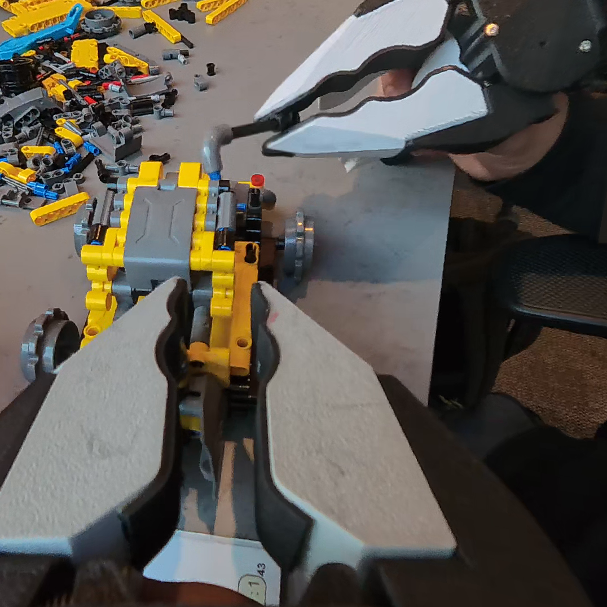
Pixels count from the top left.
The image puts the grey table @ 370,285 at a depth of 27.0 centimetres.
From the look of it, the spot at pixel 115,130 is 32.9 centimetres from the camera.
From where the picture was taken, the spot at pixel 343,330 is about 24.7 centimetres away.
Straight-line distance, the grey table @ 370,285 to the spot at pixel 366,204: 7.1 centimetres.
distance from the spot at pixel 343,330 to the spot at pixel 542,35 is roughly 15.9 centimetres
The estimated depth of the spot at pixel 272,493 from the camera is 7.0 centimetres.
